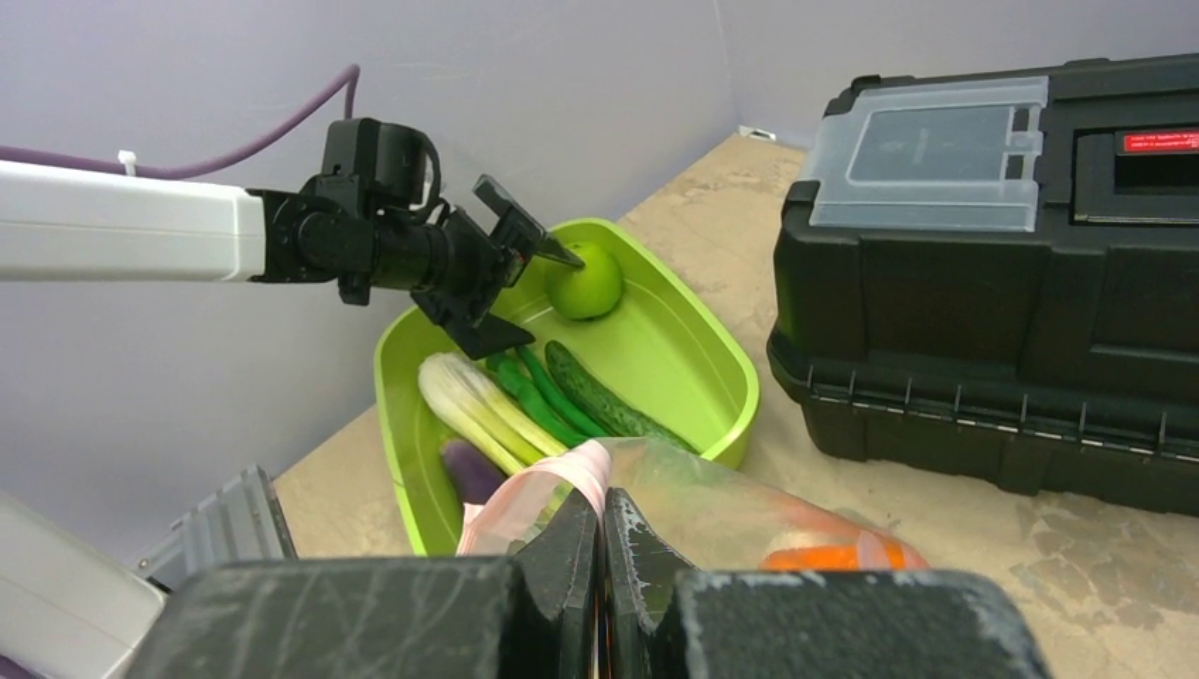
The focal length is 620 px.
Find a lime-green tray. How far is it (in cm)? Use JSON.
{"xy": [659, 350], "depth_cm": 59.0}
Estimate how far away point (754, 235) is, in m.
0.669
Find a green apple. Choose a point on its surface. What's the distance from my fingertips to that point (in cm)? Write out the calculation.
Where the fingertips would meet: at (600, 498), depth ~ 14.6 cm
Green apple: at (584, 289), depth ~ 60.5 cm
Forward = object depth - fingertip depth = 60.5 - 14.6 = 45.9 cm
Right of the fingertips ~ -2.3 cm
Down from the fingertips ~ -9.3 cm
Total distance = sqrt(forward**2 + right**2 + down**2) = sqrt(45.9**2 + (-2.3)**2 + (-9.3)**2) = 46.9 cm
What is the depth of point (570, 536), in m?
0.101
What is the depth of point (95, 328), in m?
0.527
